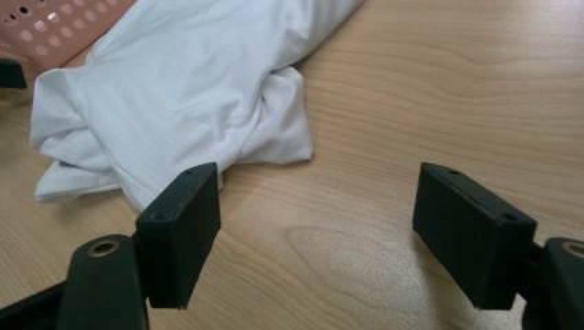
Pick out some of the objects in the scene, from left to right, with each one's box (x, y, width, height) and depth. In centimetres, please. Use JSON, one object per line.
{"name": "pink plastic basket", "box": [0, 0, 135, 77], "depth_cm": 28.6}
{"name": "white cloth", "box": [30, 0, 332, 210], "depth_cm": 16.0}

